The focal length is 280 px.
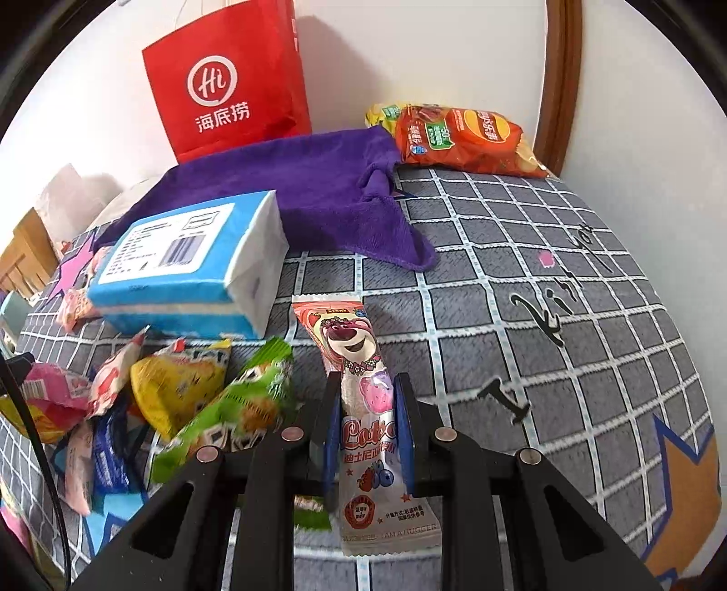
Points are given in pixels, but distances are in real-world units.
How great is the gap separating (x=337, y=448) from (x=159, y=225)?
20.0cm

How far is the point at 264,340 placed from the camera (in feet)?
0.539

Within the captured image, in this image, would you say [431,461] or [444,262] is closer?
[431,461]

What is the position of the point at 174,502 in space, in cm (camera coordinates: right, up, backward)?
(-4.9, -4.9, -4.5)

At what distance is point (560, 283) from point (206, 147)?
1.625 feet

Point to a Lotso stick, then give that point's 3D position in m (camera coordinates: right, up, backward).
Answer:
(359, 364), at (-0.004, -0.023, -0.115)

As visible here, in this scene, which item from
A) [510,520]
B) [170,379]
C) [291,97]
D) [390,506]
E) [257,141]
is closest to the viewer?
[510,520]

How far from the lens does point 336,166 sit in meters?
0.305

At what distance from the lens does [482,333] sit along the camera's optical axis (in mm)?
157

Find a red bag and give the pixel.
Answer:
[227, 87]

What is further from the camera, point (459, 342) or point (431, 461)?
point (459, 342)

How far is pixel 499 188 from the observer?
27.2cm

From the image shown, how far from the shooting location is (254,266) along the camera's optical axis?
0.151 m

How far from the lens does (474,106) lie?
40.1cm

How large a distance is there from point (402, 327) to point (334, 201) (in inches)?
6.12

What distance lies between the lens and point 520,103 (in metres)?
0.383

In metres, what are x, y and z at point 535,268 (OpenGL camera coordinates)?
(0.130, 0.032, -0.189)

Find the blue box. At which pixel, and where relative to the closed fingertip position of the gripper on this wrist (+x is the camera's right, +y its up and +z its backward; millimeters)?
(182, 259), offset (-109, 65, -4)

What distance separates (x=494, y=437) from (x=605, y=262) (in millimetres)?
213

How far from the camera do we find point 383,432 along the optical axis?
3.85 inches
